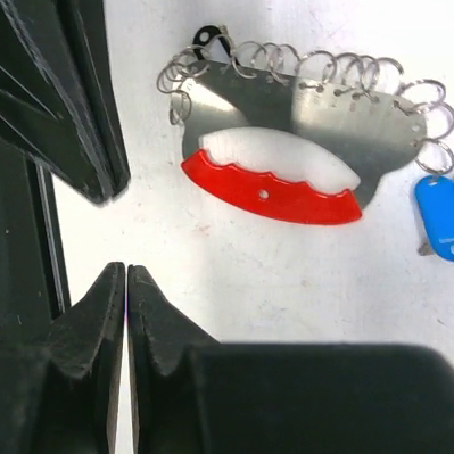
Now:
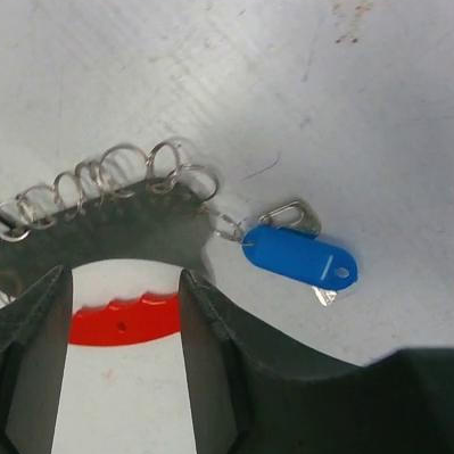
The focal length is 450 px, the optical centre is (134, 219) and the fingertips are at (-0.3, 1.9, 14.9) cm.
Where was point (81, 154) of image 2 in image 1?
[355, 47]
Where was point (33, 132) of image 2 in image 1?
[326, 5]
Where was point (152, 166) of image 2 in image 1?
[404, 91]
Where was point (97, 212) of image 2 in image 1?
[330, 96]
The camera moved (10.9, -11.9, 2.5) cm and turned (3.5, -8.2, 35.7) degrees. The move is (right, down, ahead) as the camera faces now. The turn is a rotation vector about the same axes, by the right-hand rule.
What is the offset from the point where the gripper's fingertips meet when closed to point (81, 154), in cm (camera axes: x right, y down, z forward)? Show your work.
Same point in image 1: (355, 47)
Lens distortion: small
Corrected for the turn = (355, 47) rotated by (-3.5, 8.2, -35.7) degrees = (285, -52)
Parallax in y = -52 - 154 = -206 px
Pixels from centre = -52 - 219 = -271 px
Depth = (focal length · move down - pixels from centre · move ahead) / parallax = (450 · (-11.9) - (-271) · 2.5) / (-206) = (-5355 - (-677.5)) / (-206) = -4677.5 / (-206) = 22.7 cm
Right of the camera = (x - centre x) · depth / focal length = (81 - 134) · 22.7 / 450 = -2.7 cm
Down from the camera = (y - centre y) · depth / focal length = (154 - 219) · 22.7 / 450 = -3.3 cm
Offset = (right, down, depth) - fingertips = (-2.7, -3.3, 22.7) - (-0.3, 1.9, 14.9) = (-2.4, -5.2, 7.8) cm
Between the fingers? no
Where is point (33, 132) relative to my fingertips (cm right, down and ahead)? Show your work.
Same point in image 1: (326, 5)
Lens distortion: small
Corrected for the turn = (326, 5) rotated by (-3.5, 8.2, -35.7) degrees = (234, -64)
Parallax in x = 234 - 33 = 201 px
Pixels from centre = 234 - 134 = 100 px
Depth = (focal length · move right - pixels from centre · move ahead) / parallax = (450 · 10.9 - 100 · 2.5) / 201 = (4905 - 250) / 201 = 4655 / 201 = 23.2 cm
Right of the camera = (x - centre x) · depth / focal length = (33 - 134) · 23.2 / 450 = -5.2 cm
Down from the camera = (y - centre y) · depth / focal length = (132 - 219) · 23.2 / 450 = -4.5 cm
Offset = (right, down, depth) - fingertips = (-5.2, -4.5, 23.2) - (-0.3, 1.9, 14.9) = (-4.9, -6.4, 8.3) cm
Between the fingers? no
